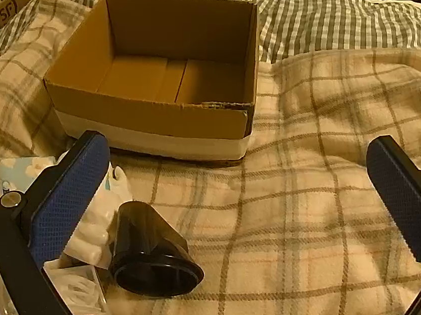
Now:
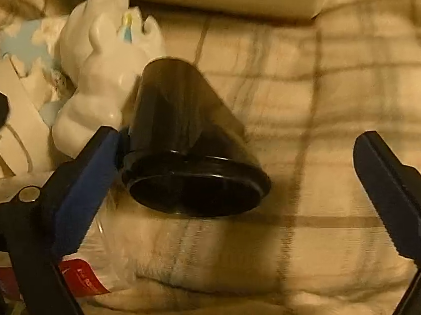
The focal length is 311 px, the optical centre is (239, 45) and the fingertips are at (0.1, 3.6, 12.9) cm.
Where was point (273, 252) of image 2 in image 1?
out of view
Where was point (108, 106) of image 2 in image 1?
[101, 230]
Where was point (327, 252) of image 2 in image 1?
out of view
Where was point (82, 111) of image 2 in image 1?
[84, 232]
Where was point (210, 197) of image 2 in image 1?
[167, 282]
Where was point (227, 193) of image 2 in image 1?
[178, 280]
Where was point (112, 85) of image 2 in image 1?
[102, 218]
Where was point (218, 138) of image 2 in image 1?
[168, 248]
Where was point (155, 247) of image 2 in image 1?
out of view
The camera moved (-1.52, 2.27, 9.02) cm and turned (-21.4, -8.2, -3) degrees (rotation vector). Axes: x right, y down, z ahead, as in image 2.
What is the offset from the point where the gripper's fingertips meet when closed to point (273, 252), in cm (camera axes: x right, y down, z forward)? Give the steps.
Same point in image 1: out of view, so can't triangulate
Depth ≈ 11.7 cm
Right of the camera ≈ 1.6 cm
Down from the camera ≈ 9.4 cm
From the fingertips = (right, down, depth) - fingertips = (1.6, 9.4, 11.7) - (0.1, 3.6, 12.9) = (1.5, 5.8, -1.2) cm
If I closed now, would that point be between the fingertips? no
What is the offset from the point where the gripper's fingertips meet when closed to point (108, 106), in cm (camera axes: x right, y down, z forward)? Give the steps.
Same point in image 1: (101, 230)
Lens distortion: too large to triangulate
Depth ≈ 14.0 cm
Right of the camera ≈ -6.4 cm
Down from the camera ≈ 3.0 cm
From the fingertips = (right, down, depth) - fingertips = (-6.4, 3.0, 14.0) - (0.1, 3.6, 12.9) = (-6.5, -0.6, 1.1) cm
If I closed now, would that point be between the fingertips? no
